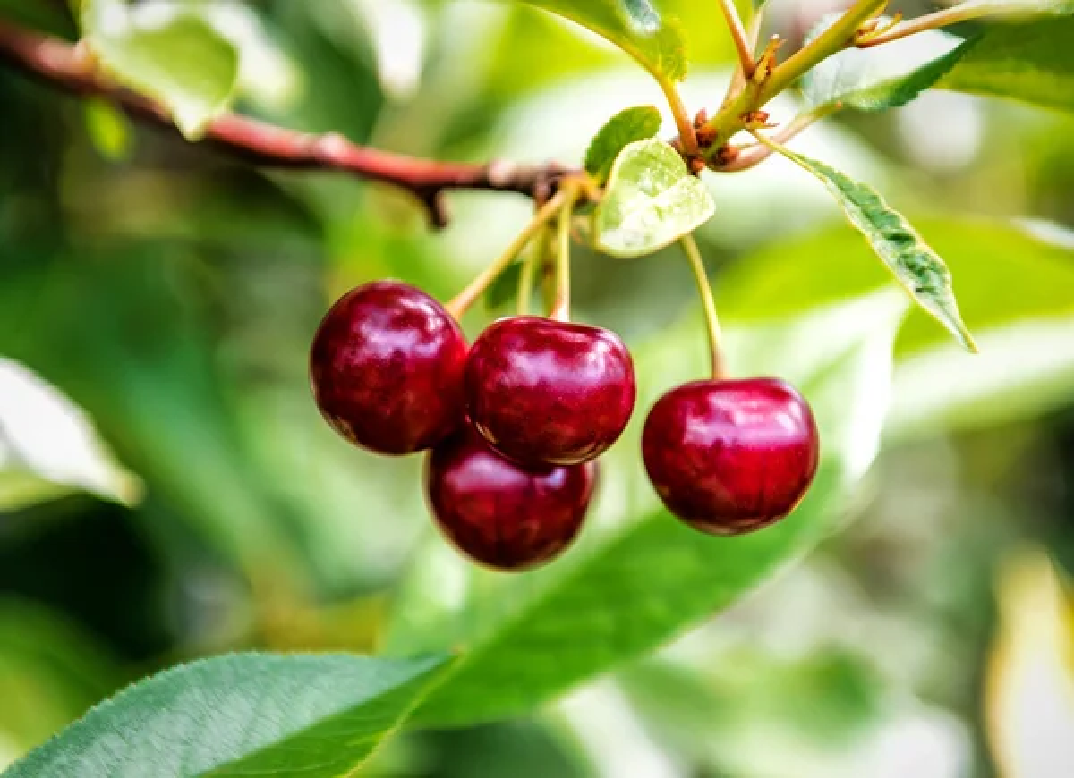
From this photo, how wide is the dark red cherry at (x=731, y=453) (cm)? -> 2.0
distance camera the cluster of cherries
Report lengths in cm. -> 20.1
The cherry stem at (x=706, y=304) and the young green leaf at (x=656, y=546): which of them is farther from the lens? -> young green leaf
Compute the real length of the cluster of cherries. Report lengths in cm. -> 6.0
